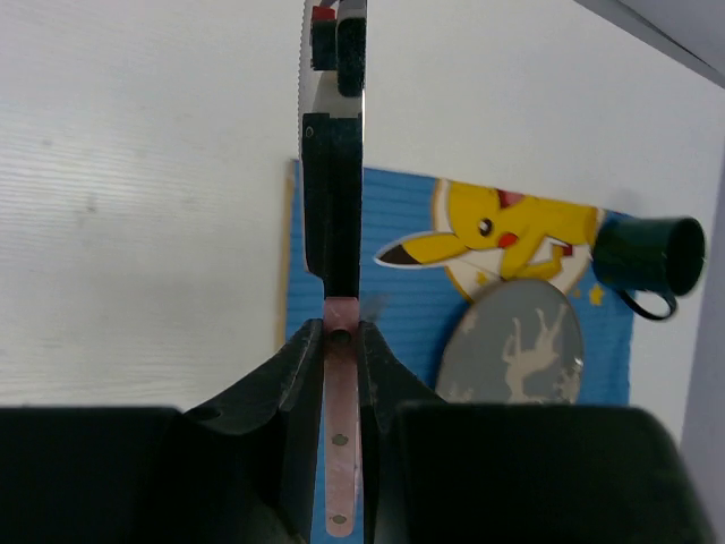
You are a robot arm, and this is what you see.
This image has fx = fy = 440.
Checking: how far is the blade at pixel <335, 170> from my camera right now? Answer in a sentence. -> The blade at pixel <335, 170> appears at a camera distance of 0.116 m.
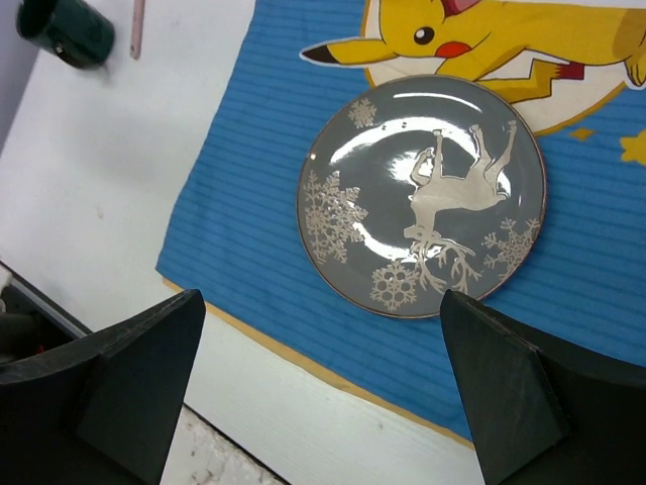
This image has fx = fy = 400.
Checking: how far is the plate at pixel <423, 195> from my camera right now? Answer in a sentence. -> The plate at pixel <423, 195> appears at a camera distance of 0.348 m.
